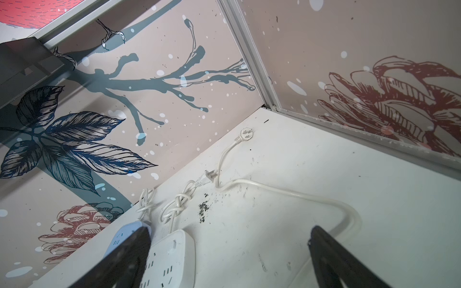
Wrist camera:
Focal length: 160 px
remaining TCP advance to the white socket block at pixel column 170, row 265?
Approx. 7.5 centimeters.
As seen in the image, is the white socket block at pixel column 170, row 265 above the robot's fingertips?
No.
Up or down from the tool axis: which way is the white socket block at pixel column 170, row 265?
It's down.
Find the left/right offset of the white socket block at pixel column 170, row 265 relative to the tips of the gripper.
My estimate is 8.6 centimeters to the left.
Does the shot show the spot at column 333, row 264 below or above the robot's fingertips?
In the shot, the spot at column 333, row 264 is below the robot's fingertips.
